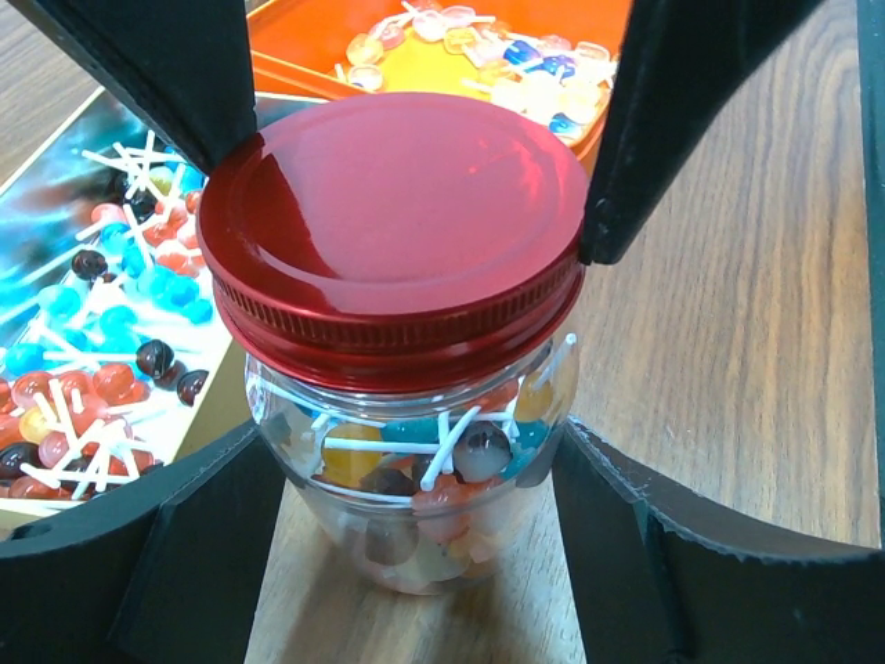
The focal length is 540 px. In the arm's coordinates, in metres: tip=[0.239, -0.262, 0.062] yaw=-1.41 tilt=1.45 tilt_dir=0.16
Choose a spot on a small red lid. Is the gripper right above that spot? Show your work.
Small red lid: at (389, 235)
Spot straight below the gripper: (421, 425)
Gap right in the image ≈ 0.001 m
Gap up in the image ≈ -0.010 m, after correcting for the viewing angle (in raw pixels, the point is above the landing spot)
Image right, in the arm's axes = (cos(yaw), sin(yaw)) = (cos(-1.41), sin(-1.41)) = (0.160, -0.987)
Image up, in the arm's axes = (-sin(yaw), cos(yaw)) = (0.987, 0.160)
Move = gap right * image right + gap up * image up = 0.001 * (0.160, -0.987) + (-0.010) * (0.987, 0.160) = (-0.010, -0.003) m
Goal = tip + move = (0.239, -0.262) + (-0.010, -0.003) = (0.229, -0.265) m
Length of the move = sqrt((-0.010)^2 + (-0.003)^2) = 0.010 m
Lined up (within 0.02 m)? 0.010 < 0.02, so yes
